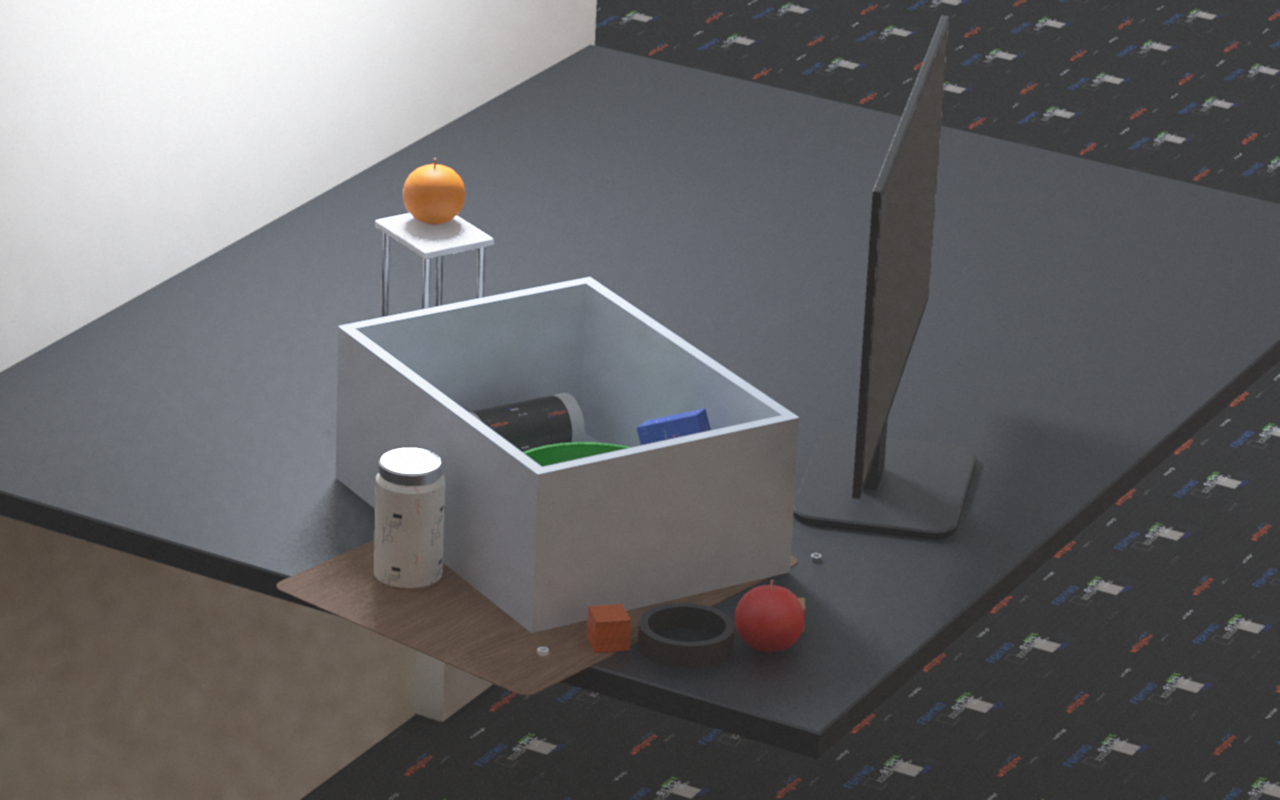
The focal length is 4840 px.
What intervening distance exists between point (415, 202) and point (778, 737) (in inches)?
33.67

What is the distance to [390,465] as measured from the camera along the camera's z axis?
15.530 ft

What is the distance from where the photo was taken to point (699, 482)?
4742 mm

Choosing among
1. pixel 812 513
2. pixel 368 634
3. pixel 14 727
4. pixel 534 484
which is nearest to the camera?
pixel 534 484

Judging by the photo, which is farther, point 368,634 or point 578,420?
point 368,634

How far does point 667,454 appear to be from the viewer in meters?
4.707

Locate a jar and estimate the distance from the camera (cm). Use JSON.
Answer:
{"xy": [409, 519], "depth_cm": 473.4}

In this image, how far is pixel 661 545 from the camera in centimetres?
474.6

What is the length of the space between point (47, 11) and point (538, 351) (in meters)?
0.638

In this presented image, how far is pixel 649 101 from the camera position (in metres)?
6.068

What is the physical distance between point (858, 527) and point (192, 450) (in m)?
0.704

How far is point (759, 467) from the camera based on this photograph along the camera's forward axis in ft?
15.668

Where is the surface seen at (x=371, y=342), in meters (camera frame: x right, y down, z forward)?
(-0.272, -0.058, 4.903)

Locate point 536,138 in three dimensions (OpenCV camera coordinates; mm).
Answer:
(-127, -321, 5932)

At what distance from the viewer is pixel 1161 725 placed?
6323 millimetres

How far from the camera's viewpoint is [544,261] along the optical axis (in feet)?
18.277

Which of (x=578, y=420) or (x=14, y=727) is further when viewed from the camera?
(x=14, y=727)

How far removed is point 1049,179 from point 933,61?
0.913 metres
